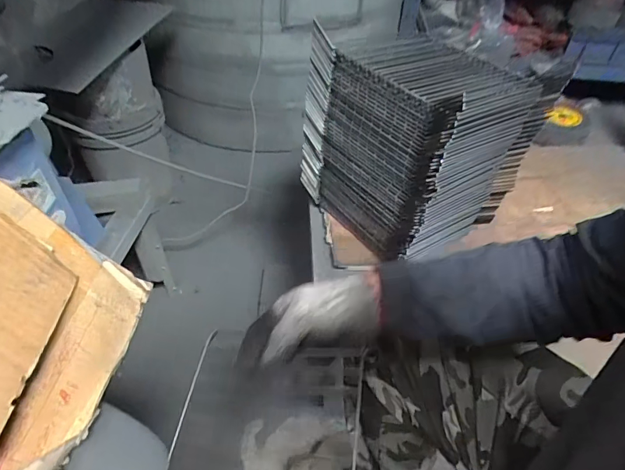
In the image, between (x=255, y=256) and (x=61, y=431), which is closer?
(x=61, y=431)

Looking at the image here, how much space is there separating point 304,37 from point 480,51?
2.463 feet

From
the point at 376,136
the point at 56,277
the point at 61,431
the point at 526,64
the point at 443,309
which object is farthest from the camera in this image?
the point at 526,64

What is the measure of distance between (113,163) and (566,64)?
2.346 m

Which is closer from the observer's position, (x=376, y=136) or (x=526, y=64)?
(x=376, y=136)

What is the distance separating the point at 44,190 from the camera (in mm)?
549

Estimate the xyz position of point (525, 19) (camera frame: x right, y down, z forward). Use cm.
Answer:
(112.7, -114.0, 219.9)

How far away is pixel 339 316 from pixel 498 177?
1.353 ft

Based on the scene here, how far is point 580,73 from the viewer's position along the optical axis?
7.341ft

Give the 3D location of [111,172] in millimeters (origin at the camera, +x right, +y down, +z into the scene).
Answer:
(-663, -206, 1377)

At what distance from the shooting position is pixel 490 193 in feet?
2.277

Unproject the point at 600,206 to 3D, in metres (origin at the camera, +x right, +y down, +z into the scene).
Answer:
(0.597, -0.059, 0.861)

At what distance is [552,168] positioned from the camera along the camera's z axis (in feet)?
3.109

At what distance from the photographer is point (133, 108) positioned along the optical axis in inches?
49.48

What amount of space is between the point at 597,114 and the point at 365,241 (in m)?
0.801

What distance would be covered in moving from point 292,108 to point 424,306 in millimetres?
1408

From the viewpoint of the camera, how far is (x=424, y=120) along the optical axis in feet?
1.746

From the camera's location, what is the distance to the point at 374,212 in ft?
2.202

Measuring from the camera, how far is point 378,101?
1.935 feet

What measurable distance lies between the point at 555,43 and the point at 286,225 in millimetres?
2008

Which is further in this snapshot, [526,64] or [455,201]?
[526,64]

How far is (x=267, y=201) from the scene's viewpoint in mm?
1280

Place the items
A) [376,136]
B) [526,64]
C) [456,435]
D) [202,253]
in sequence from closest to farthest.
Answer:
[456,435], [376,136], [202,253], [526,64]
